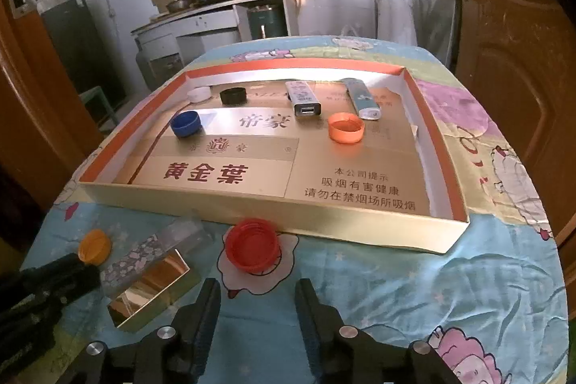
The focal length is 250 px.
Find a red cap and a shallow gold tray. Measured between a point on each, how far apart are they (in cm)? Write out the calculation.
Red cap: pixel (252, 244), depth ≈ 14.4 cm
Shallow gold tray: pixel (344, 227), depth ≈ 12.7 cm
Gap in the image plane ≈ 5.1 cm
Depth gap = 14.4 − 12.7 = 1.7 cm
Straight-line distance = √(gap in the image plane² + depth gap²) = √(5.1² + 1.7²) = 5.4 cm
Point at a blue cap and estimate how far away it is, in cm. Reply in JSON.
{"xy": [186, 124], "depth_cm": 22.4}
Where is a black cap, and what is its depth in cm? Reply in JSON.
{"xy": [233, 96], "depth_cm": 24.5}
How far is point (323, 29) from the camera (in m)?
1.449
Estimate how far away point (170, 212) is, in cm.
17.2
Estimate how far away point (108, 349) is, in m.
0.062
